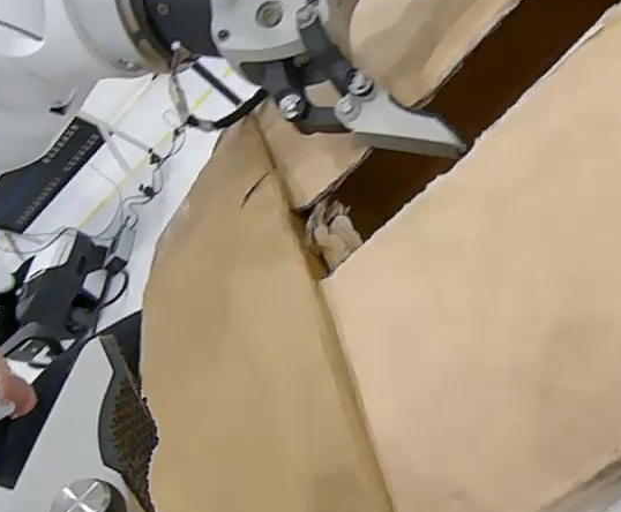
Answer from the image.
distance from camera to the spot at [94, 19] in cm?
The distance between the lens and the spot at [94, 19] is 26.6cm.

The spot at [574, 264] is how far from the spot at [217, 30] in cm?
From the spot at [217, 30] to the spot at [574, 264] it is 17.7cm.

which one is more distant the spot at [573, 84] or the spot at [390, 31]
Comparing how far the spot at [573, 84] and the spot at [390, 31] are from the camera, the farther is the spot at [390, 31].

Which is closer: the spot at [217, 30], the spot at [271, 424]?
Of the spot at [217, 30] and the spot at [271, 424], the one in front from the camera's view is the spot at [271, 424].

